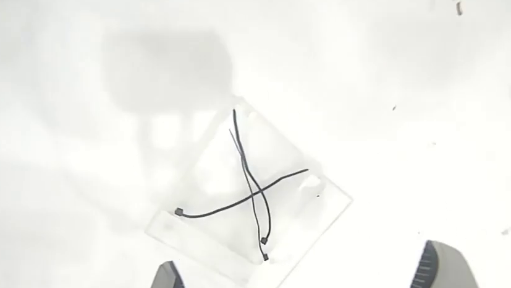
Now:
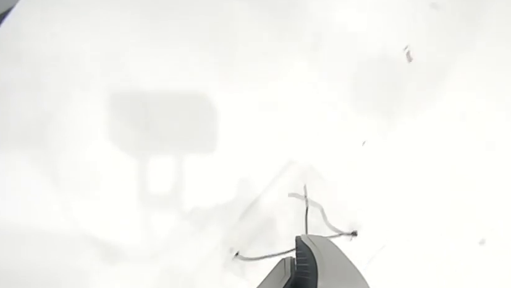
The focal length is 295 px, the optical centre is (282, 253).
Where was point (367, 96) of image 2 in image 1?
[404, 53]
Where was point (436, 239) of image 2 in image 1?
[456, 223]
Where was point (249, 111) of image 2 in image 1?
[267, 60]
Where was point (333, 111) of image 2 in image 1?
[363, 68]
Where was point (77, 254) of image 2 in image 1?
[69, 210]
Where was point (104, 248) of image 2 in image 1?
[98, 204]
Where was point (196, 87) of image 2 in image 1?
[208, 25]
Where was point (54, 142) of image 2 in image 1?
[43, 81]
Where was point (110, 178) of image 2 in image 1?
[106, 127]
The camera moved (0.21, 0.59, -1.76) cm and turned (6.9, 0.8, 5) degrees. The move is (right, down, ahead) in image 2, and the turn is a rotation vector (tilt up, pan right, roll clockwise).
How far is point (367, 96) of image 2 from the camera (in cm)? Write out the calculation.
Same point in image 1: (404, 53)
Lens distortion: small
Without the rotation = (404, 53) rotated by (-6.9, -0.8, -5) degrees = (376, 93)
Disparity in x = 376 - 367 = 9 px, too small to triangulate
Depth: about 23.6 cm
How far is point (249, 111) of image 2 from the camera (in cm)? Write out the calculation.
Same point in image 1: (267, 60)
Lens distortion: small
Without the rotation = (267, 60) rotated by (-6.9, -0.8, -5) degrees = (250, 109)
Disparity in y = 109 - 111 = -2 px, too small to triangulate
Depth: about 21.6 cm
